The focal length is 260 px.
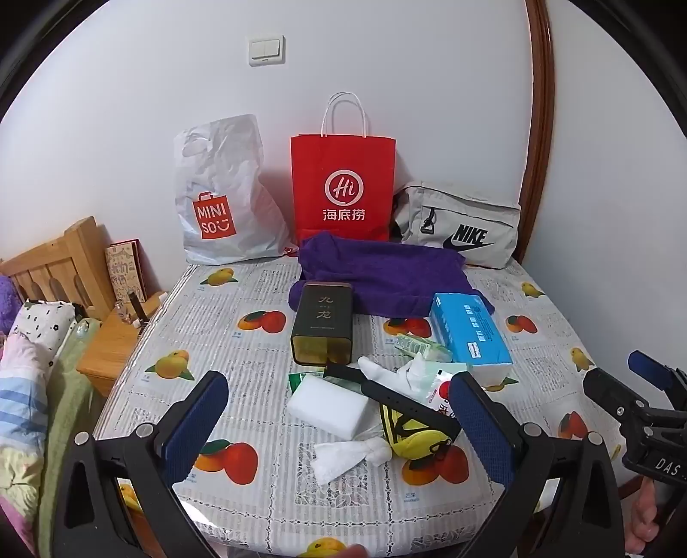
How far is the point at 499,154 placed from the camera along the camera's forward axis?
603mm

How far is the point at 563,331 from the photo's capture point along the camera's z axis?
42.0 centimetres

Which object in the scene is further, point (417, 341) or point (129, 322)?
point (129, 322)

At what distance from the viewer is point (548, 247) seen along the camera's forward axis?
2.050ft

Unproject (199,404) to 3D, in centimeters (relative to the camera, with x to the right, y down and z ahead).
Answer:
(-4.9, 3.7, 7.8)

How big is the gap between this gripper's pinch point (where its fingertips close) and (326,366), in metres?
0.219

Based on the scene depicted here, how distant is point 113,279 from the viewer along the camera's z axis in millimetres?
678

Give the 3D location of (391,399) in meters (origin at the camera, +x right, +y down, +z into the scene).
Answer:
(0.064, 0.122, 0.298)

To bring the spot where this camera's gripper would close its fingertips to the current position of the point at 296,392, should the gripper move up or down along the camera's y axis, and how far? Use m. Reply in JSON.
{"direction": "down", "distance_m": 0.074}

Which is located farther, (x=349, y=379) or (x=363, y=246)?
(x=363, y=246)

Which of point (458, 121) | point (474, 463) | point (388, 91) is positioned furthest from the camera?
point (458, 121)

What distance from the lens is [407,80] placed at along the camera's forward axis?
1.590ft

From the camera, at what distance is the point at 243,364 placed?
363mm

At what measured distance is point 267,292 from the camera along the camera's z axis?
499mm

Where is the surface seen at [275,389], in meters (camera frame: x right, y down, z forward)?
(-0.084, 0.122, 0.331)

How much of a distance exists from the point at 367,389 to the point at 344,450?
83mm

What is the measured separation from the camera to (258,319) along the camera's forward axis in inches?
17.25

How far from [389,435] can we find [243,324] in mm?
294

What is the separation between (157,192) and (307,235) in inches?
19.21

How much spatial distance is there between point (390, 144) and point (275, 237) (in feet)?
1.088

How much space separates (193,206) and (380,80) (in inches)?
21.28

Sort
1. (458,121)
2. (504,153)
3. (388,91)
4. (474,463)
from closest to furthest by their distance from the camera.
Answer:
1. (474,463)
2. (388,91)
3. (458,121)
4. (504,153)

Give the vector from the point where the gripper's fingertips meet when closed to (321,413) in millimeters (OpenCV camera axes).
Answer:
(-19, 91, 139)

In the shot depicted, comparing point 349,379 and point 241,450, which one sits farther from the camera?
point 349,379

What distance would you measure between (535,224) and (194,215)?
0.981 m

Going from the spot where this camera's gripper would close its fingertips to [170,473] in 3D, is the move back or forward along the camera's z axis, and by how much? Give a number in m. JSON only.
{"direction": "back", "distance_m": 0.078}

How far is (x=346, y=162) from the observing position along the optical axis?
0.514m
